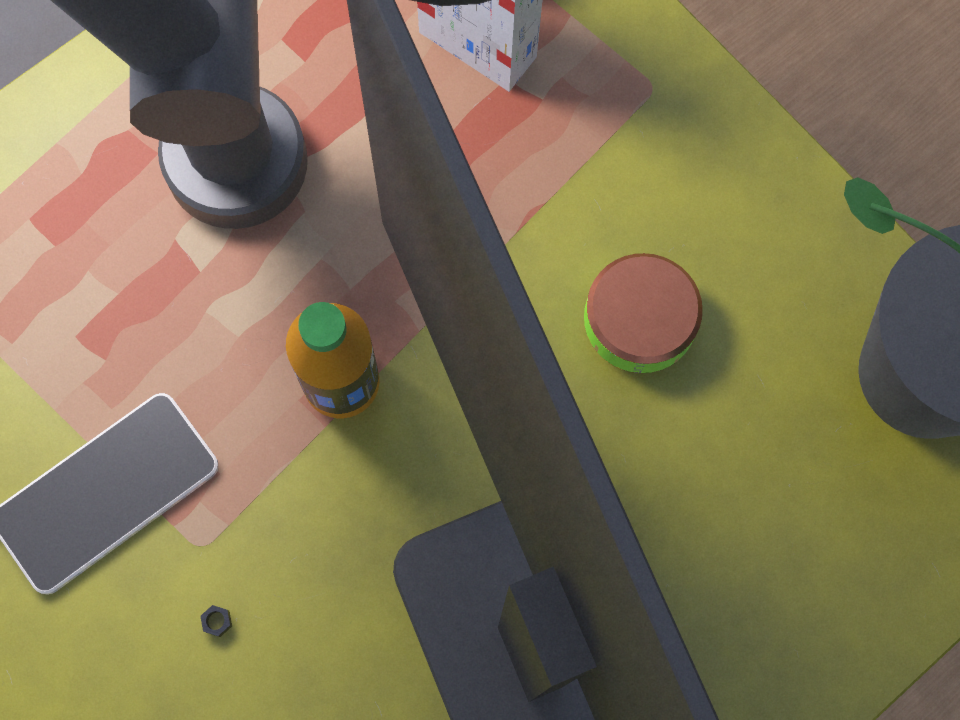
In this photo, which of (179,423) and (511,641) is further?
(179,423)

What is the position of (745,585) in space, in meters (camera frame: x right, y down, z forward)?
(0.190, 0.162, 0.993)

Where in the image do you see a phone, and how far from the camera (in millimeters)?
[104,493], 997 millimeters

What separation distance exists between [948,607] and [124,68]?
747mm

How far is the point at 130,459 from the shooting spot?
1004 mm

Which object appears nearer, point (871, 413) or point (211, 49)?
point (211, 49)

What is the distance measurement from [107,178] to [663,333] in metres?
0.44

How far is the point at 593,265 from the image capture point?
1057 mm

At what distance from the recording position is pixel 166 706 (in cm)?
96.6

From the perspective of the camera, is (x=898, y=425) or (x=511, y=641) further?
(x=898, y=425)

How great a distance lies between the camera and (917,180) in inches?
79.12

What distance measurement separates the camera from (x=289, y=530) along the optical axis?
1.00 m

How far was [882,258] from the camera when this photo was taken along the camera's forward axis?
1061mm

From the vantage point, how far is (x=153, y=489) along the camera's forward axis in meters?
1.00

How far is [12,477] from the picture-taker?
100.9 centimetres

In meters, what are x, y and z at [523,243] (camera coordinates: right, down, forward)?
(0.033, -0.089, 1.061)

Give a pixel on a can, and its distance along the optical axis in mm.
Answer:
[642,313], 1010 mm

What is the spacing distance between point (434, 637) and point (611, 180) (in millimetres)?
375

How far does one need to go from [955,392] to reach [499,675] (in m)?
0.36
